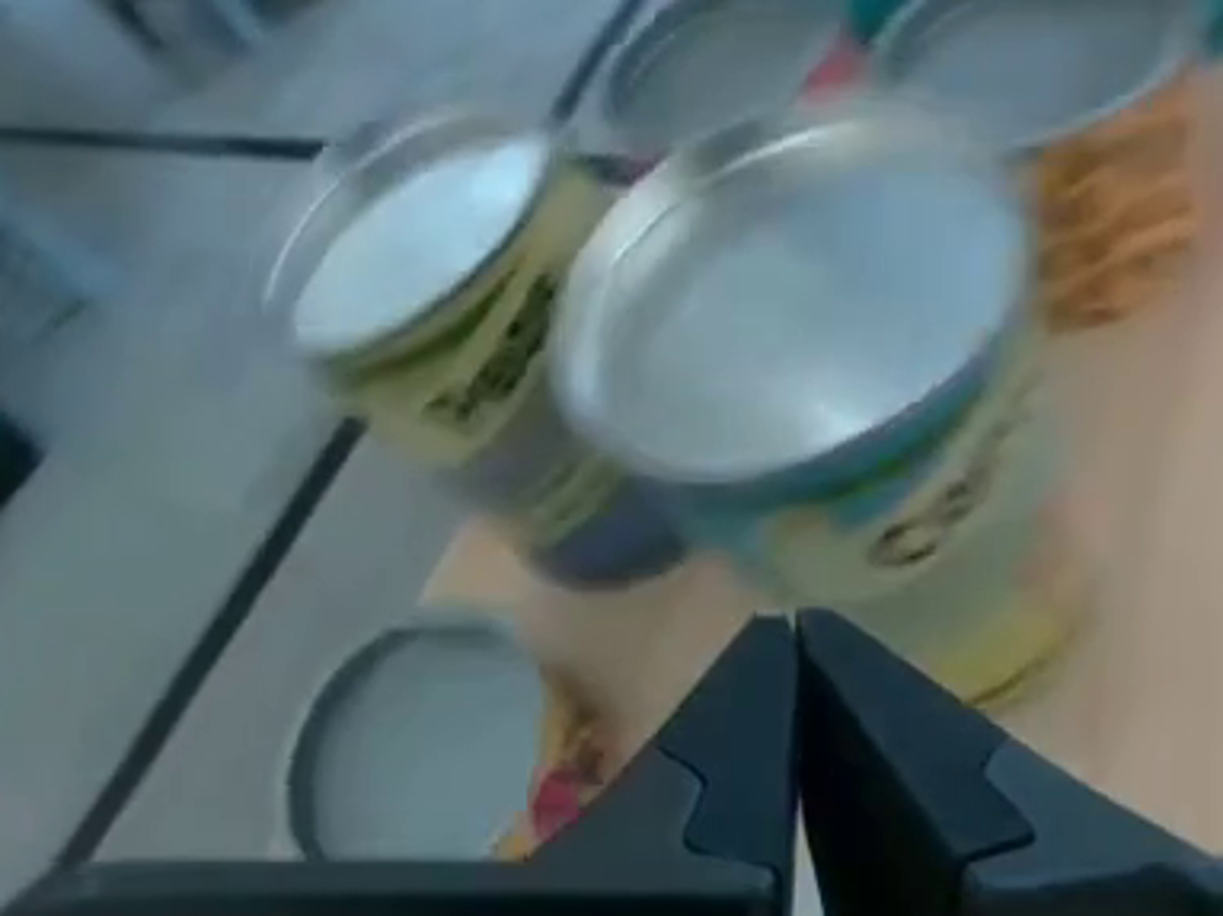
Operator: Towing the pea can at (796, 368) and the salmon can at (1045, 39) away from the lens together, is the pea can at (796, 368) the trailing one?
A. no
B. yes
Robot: B
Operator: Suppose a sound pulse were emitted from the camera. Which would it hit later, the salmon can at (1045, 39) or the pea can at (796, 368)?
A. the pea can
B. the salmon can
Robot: B
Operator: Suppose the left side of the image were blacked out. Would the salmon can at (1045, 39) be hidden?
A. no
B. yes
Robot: A
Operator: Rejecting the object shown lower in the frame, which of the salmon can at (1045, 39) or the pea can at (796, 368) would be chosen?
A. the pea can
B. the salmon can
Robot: B
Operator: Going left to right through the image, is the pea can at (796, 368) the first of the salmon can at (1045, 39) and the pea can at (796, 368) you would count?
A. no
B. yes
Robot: B
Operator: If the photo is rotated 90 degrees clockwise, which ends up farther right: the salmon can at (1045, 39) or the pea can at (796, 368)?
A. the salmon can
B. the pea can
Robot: A
